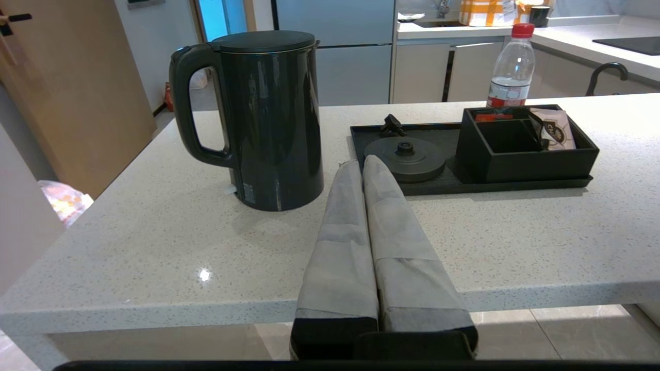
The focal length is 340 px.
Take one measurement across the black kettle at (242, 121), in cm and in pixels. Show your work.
Actual span ≈ 18.1 cm
Endpoints: (177, 124), (318, 118)
Span in the image = √((318 - 177)² + (124 - 118)²) = 141 px
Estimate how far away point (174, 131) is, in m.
0.76
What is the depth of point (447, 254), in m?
0.42
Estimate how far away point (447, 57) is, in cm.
208.5
